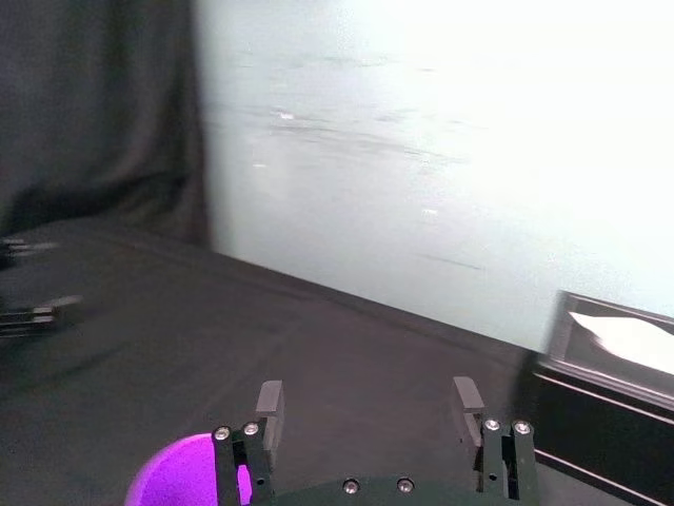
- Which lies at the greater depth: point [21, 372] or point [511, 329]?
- Looks like point [511, 329].
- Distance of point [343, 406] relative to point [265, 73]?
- Estimated: 679 millimetres.
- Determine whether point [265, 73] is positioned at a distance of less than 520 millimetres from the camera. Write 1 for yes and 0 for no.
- 0
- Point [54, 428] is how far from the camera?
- I'd estimate 363 millimetres.
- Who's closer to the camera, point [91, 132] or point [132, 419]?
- Point [132, 419] is nearer the lens.
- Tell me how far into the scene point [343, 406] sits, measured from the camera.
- Its depth is about 392 millimetres.
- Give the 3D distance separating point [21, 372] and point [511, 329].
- I get 719 millimetres.
